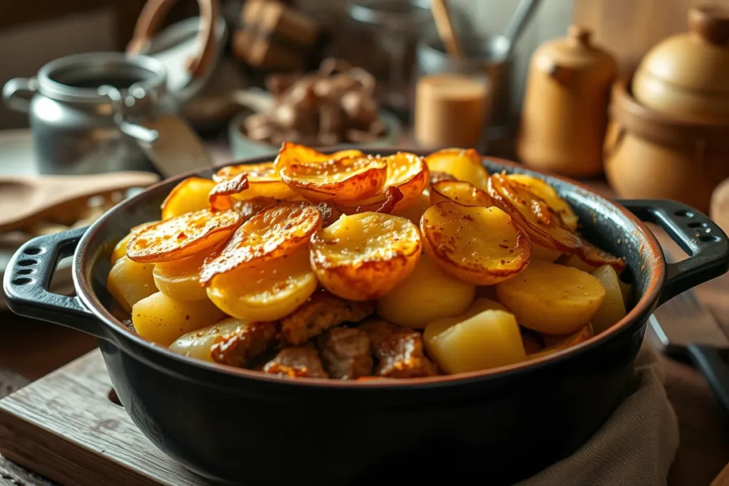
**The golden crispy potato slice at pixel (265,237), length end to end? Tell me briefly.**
Judging from the image, the golden crispy potato slice at pixel (265,237) is about 6.3cm long.

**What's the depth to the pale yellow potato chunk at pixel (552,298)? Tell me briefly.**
The camera sees the pale yellow potato chunk at pixel (552,298) at a depth of 56.2cm.

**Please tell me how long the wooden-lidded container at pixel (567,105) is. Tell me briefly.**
The actual length of the wooden-lidded container at pixel (567,105) is close to 12.6cm.

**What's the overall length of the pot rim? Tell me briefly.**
The physical length of the pot rim comes to roughly 24.3cm.

